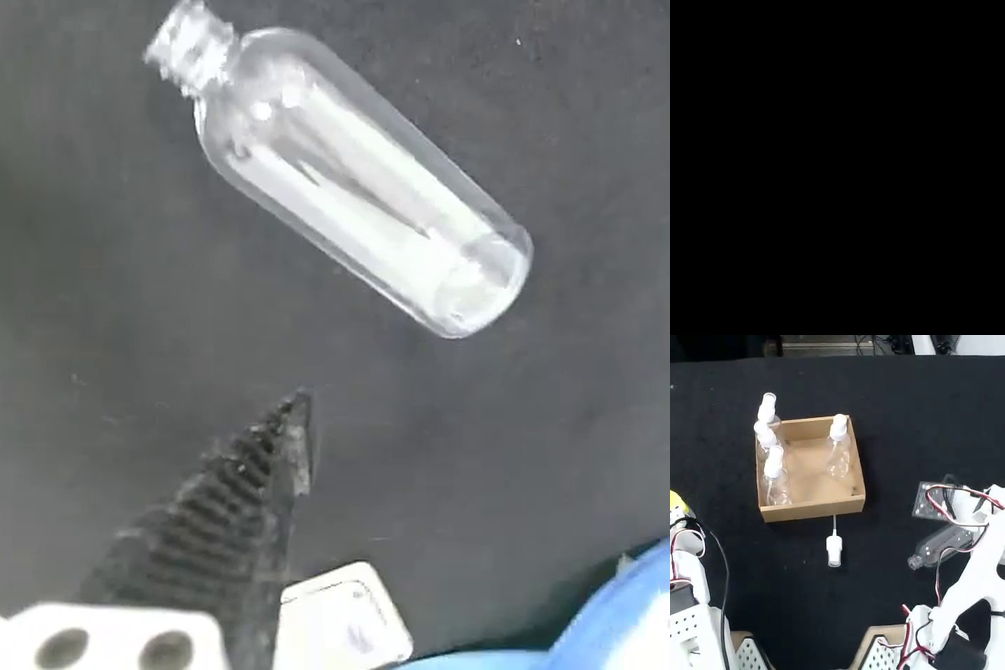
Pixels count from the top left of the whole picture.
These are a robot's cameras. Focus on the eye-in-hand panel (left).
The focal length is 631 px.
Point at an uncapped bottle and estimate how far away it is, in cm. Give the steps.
Pixel: (352, 189)
Edge pixels: (284, 221), (388, 104)
Span in the image = sqrt((388 - 284)^2 + (221 - 104)^2) = 157 px
Physical span: about 4.9 cm
Depth = focal length * physical span / span in the image = 631 * 4.9 / 157 = 19.7 cm
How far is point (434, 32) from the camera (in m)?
0.186
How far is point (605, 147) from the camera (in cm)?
21.8
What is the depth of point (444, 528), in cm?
30.1
